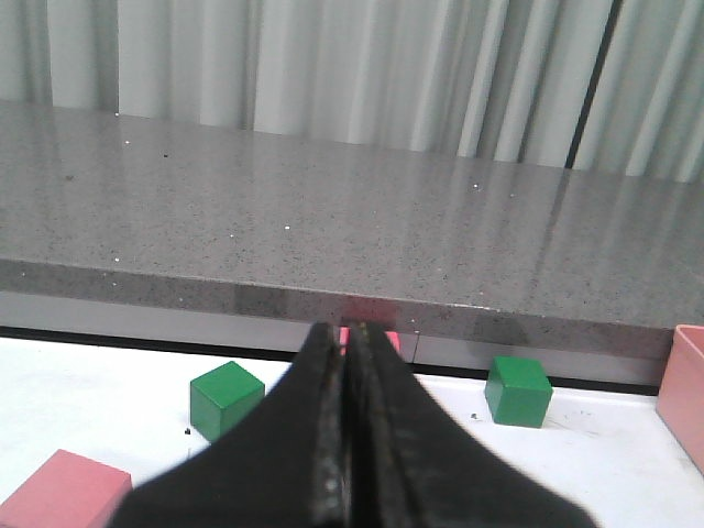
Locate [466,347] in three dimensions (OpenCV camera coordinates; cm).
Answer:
(12.3, 11.6, 58.4)

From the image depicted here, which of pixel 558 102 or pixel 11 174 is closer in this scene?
pixel 11 174

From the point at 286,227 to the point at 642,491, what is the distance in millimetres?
467

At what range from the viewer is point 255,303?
0.56 m

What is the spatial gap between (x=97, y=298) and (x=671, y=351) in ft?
1.96

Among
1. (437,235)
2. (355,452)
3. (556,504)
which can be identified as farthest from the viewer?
(437,235)

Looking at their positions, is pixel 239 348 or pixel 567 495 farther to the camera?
pixel 239 348

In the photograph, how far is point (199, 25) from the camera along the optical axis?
1040mm

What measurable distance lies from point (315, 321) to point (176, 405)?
0.512 ft

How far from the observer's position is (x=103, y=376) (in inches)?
21.25

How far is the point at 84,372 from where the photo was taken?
541 millimetres

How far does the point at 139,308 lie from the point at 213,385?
151 mm

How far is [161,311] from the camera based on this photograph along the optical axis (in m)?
0.57

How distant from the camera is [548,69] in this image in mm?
1112

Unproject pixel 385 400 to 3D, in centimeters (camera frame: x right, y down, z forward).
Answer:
(0.5, 2.4, 8.1)

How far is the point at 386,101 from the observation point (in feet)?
3.69

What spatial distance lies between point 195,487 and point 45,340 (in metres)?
0.62

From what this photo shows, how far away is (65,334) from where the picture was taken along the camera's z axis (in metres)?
0.59

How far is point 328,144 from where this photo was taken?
108.8 cm

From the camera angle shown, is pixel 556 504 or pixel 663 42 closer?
pixel 556 504

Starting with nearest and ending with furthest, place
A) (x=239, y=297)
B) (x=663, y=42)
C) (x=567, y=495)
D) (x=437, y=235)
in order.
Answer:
(x=567, y=495) < (x=239, y=297) < (x=437, y=235) < (x=663, y=42)

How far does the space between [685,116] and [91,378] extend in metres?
1.20

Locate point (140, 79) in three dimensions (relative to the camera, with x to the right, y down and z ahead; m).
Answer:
(-0.423, -0.318, 1.081)
